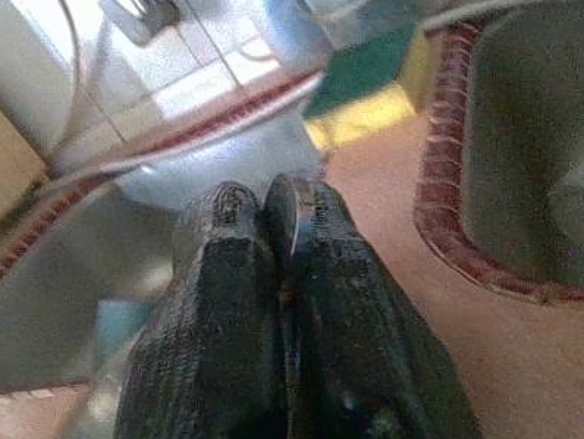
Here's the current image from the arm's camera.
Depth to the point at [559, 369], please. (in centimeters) 16.8 centimeters
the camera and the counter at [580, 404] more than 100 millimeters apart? yes
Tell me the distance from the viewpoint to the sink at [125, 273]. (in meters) 0.673 meters
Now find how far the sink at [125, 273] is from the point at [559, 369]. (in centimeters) 57.0 centimeters
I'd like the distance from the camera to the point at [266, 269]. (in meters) 0.073 meters
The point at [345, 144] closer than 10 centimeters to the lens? no
